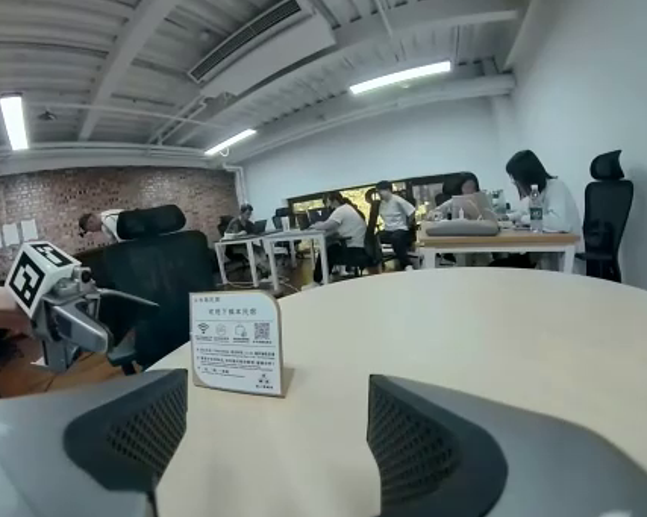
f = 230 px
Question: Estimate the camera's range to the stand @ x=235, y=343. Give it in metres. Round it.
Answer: About 0.22 metres

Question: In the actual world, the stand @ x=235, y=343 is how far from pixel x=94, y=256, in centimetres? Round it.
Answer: About 183 centimetres

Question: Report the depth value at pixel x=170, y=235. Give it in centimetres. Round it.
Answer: About 93 centimetres

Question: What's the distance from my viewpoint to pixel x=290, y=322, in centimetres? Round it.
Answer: About 39 centimetres

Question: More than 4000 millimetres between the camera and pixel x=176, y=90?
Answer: No

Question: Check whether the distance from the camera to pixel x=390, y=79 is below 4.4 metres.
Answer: Yes

